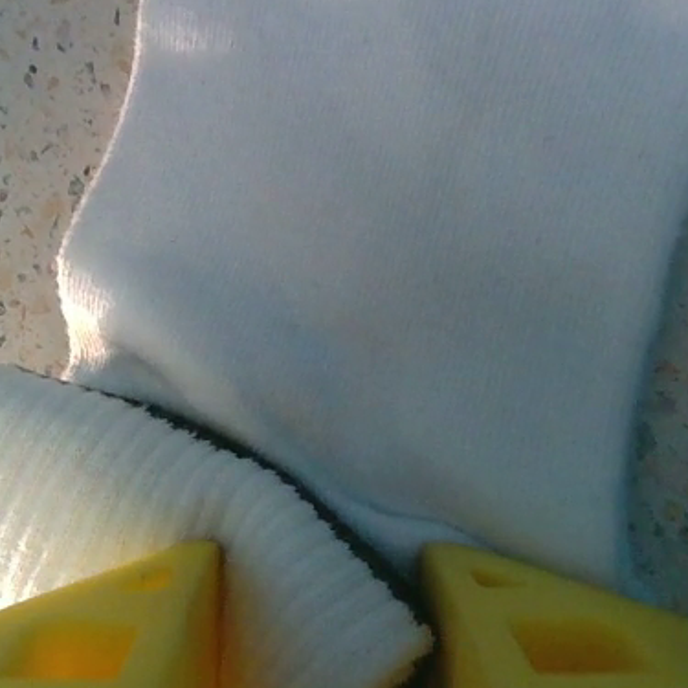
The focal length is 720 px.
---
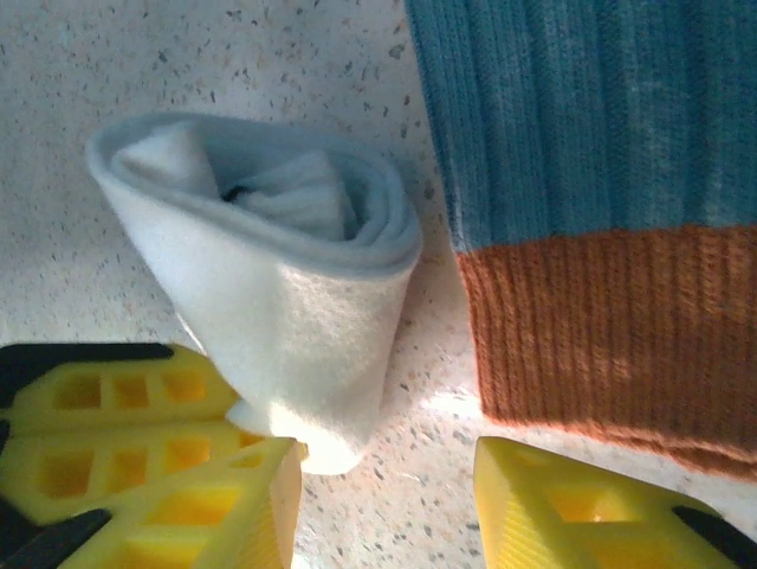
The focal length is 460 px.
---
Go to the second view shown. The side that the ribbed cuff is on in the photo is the right.
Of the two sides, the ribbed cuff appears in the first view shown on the left.
